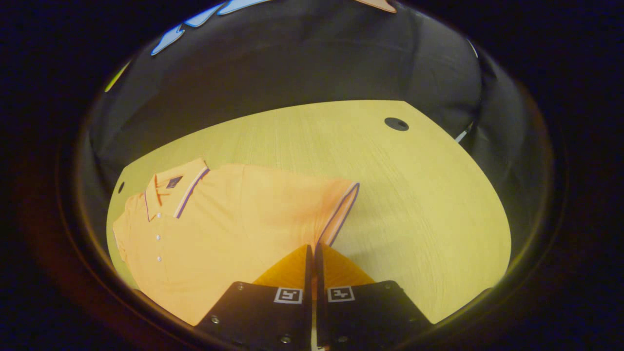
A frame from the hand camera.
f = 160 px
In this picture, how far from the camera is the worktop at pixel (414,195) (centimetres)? Approximately 16.9 cm.
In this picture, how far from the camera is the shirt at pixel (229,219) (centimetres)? Approximately 16.8 cm.
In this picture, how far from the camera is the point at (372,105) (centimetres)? Approximately 34.2 cm.
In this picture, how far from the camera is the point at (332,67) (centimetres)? Approximately 27.4 cm.
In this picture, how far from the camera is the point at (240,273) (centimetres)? Approximately 12.3 cm.
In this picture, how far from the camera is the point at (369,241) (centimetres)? Approximately 14.0 cm.
